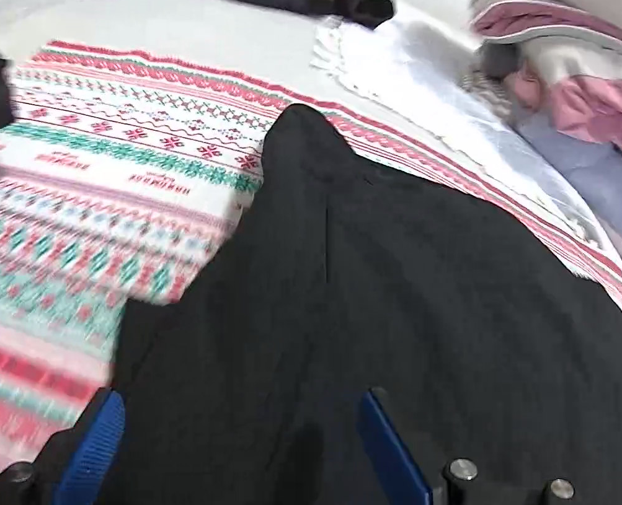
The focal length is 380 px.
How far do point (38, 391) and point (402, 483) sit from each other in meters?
0.151

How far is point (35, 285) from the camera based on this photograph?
0.153 metres

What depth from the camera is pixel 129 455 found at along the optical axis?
4.15 inches

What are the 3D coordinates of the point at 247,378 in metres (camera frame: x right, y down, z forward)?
(-0.022, 0.045, 0.129)

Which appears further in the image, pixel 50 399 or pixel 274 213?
pixel 274 213

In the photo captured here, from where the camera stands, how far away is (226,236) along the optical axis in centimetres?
21.4

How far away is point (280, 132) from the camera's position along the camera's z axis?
23.5 cm

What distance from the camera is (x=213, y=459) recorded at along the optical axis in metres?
0.110

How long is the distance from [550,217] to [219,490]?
0.509 metres

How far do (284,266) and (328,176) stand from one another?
0.093m

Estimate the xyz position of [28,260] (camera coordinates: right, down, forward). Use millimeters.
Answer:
(-144, 0, 158)

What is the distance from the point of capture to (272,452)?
11.8 cm

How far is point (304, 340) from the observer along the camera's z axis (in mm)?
146

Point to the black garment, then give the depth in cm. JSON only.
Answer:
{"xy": [379, 310], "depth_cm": 17.7}

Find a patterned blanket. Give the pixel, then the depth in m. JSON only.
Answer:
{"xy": [36, 252], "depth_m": 0.163}

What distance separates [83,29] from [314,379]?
16.71 inches

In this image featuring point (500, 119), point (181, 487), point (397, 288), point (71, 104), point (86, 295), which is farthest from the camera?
point (500, 119)

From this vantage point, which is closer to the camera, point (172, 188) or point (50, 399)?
point (50, 399)

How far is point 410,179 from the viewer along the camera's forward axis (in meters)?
0.275
